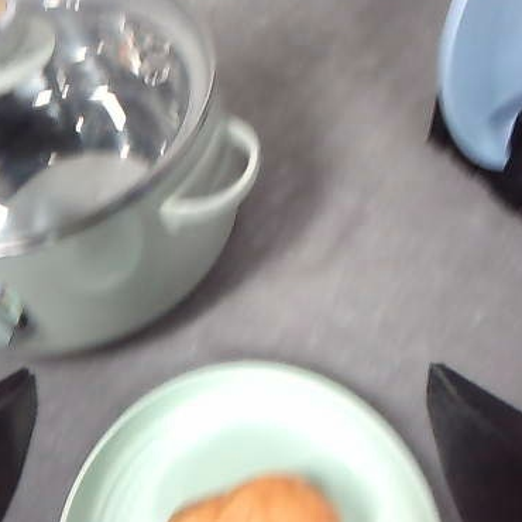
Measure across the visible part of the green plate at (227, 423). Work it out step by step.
Real size ≈ 18.4 cm
Edge pixels: (82, 469), (418, 469)
Size in the image = 418 − 82 = 336 px
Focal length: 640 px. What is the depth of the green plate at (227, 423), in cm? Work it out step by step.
Distance from the camera = focal length × real size ÷ size in the image = 640 × 18.4 ÷ 336 = 35.0 cm
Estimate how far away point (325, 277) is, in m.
0.446
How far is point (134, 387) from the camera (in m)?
0.415
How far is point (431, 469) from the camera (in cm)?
36.7
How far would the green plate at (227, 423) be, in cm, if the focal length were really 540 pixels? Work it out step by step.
Distance from the camera = focal length × real size ÷ size in the image = 540 × 18.4 ÷ 336 = 29.6 cm
